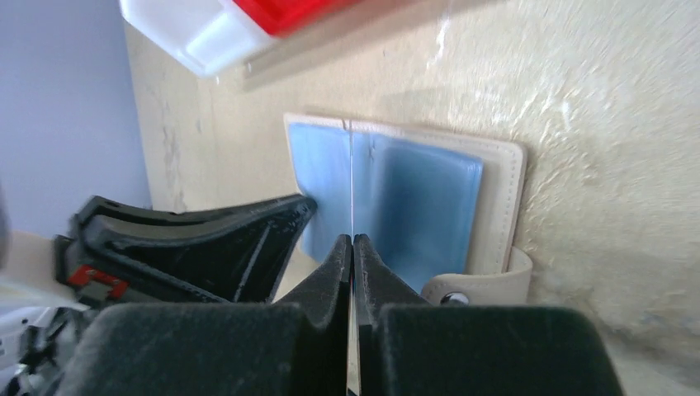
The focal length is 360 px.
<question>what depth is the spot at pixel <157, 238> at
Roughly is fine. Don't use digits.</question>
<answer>sixteen centimetres</answer>
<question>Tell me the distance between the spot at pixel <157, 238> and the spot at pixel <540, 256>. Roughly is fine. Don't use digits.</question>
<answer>sixteen centimetres</answer>
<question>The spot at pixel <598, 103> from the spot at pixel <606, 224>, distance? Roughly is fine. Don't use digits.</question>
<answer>four centimetres</answer>
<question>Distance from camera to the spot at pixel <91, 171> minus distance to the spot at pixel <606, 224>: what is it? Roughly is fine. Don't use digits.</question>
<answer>fifty-four centimetres</answer>
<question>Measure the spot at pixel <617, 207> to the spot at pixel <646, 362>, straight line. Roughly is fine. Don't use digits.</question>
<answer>five centimetres</answer>
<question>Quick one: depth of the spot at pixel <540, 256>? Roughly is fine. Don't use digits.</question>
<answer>fourteen centimetres</answer>
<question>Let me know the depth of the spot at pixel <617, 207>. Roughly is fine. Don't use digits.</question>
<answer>eleven centimetres</answer>
